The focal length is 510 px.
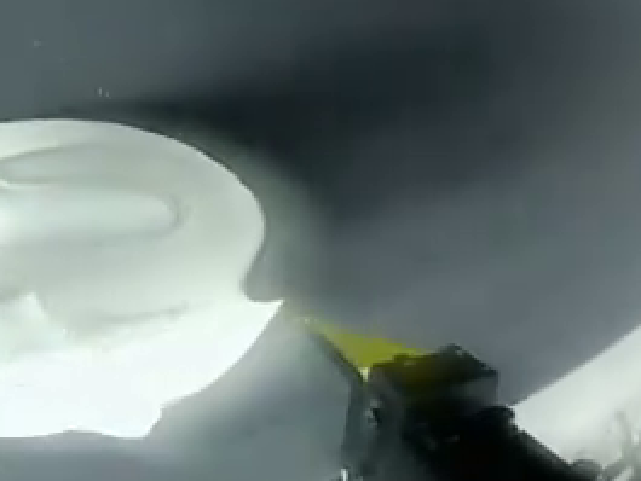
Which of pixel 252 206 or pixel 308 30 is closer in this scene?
pixel 252 206

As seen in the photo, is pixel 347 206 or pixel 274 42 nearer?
pixel 274 42

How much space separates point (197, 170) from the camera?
5.12 inches

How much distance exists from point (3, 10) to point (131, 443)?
20.5cm

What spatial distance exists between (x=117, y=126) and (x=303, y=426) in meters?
0.18

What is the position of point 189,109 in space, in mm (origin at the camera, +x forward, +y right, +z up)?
(157, -42, 42)

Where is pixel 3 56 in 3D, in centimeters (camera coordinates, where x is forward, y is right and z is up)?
(13.0, -9.8, 5.7)

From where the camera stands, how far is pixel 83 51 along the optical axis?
13.8 centimetres

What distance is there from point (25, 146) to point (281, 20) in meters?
0.09

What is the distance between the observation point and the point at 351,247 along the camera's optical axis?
20.0 cm

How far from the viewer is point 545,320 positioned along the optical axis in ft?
0.86

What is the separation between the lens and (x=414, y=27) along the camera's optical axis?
6.52 inches

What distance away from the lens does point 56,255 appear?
11.0 centimetres

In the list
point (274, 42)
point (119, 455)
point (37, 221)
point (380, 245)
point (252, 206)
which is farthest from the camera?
point (119, 455)

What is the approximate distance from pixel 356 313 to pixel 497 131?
92 mm

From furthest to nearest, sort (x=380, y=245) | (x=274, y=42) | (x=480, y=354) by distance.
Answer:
(x=480, y=354) > (x=380, y=245) > (x=274, y=42)

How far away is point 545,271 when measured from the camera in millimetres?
243

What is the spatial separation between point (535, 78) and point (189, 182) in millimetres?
148

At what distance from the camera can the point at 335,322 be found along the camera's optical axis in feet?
0.71

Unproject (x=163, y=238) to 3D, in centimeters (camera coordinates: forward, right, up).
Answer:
(11.9, -3.8, 0.0)

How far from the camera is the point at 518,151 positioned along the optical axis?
0.667 feet

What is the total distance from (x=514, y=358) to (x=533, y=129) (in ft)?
0.43

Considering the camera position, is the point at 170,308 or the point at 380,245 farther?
the point at 380,245
